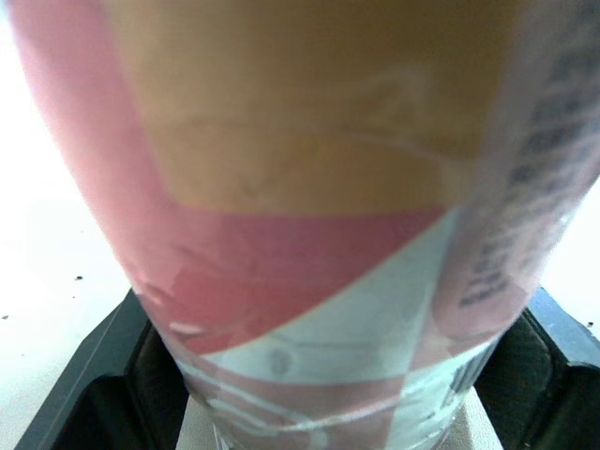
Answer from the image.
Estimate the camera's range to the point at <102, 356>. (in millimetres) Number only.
61
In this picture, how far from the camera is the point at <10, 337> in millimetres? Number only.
106
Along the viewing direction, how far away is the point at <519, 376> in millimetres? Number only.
65
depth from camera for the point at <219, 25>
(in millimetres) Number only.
37
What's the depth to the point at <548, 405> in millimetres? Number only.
61
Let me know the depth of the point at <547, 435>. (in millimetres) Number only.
62
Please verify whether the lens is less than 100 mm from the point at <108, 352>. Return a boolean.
true
